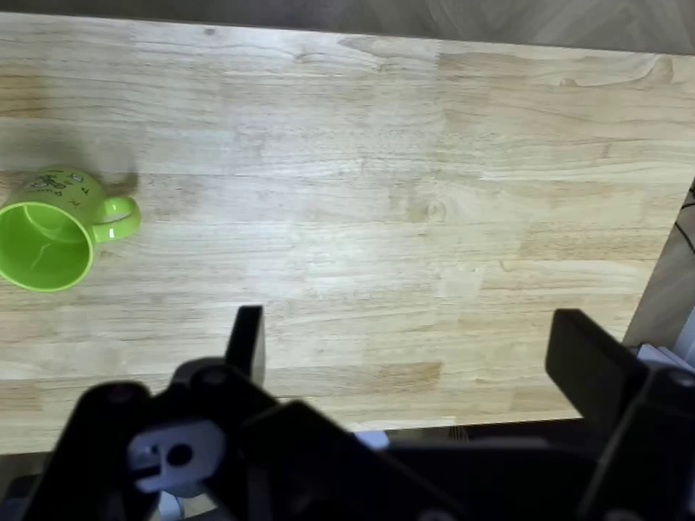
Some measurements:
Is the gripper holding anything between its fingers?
No, there is nothing between the gripper's fingers.
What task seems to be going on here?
The open gripper is over a table with a green mug on it, perhaps getting ready to pick the mug up.
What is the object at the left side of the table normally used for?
It is normally used for holding drinks such as coffee or tea.
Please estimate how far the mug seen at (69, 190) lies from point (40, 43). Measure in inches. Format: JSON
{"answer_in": 5.0}
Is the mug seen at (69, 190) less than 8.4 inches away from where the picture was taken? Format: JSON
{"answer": false}
